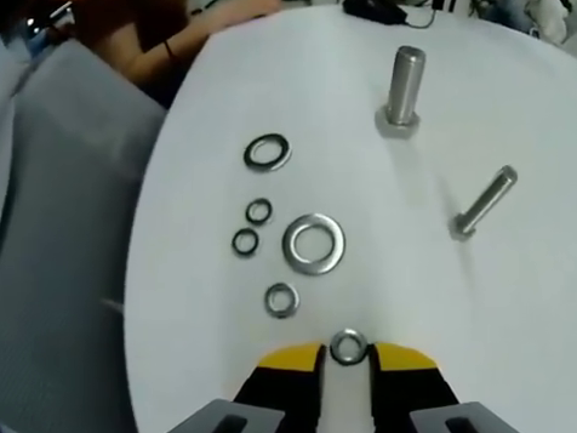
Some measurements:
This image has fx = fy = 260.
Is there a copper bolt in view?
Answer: nope
Find out if the spot at (291, 250) is farther than 4.1 inches from the camera
Answer: yep
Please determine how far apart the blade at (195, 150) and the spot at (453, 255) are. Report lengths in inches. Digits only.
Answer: not found
Find a small upright bolt. Give the pixel, then the depth in inches.
Answer: (483, 203), 3.9 inches
